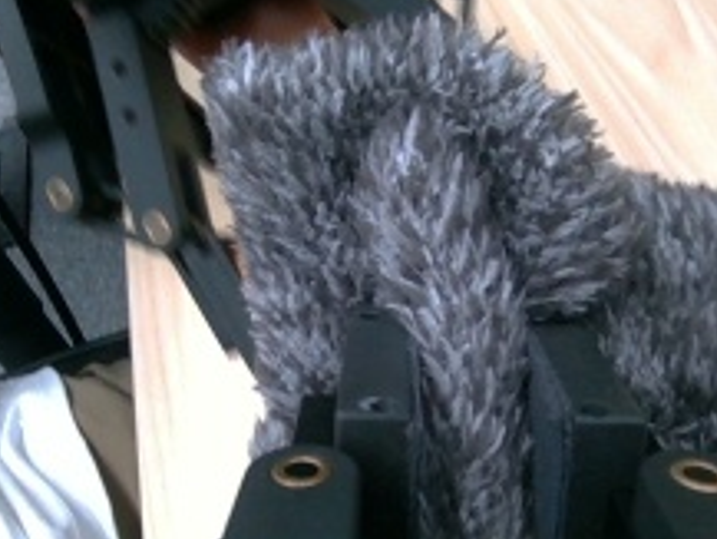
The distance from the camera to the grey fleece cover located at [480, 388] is 3 in.
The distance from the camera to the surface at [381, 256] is 4 in.
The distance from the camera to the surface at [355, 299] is 4 in.
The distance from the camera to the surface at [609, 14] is 12 in.
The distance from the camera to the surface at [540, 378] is 3 in.
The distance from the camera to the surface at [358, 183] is 4 in.
